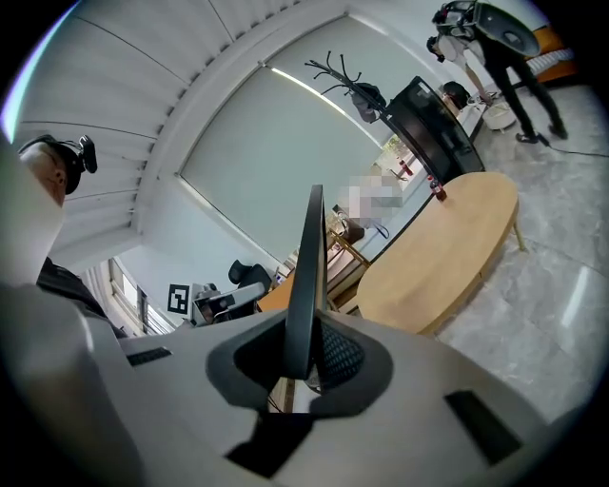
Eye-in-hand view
Input: How far does the camera sit from the point at <333, 258>? (Unit: metres)
Output: 1.38 metres.
Input: How far does the camera sit from the point at <331, 212>? (Unit: metres)
Output: 1.51 metres.
Input: How far does the camera sit from the point at <376, 173>? (Unit: metres)
Output: 1.41 metres.
Input: How far does the camera sit from the point at <367, 251>? (Unit: metres)
Output: 1.39 metres.
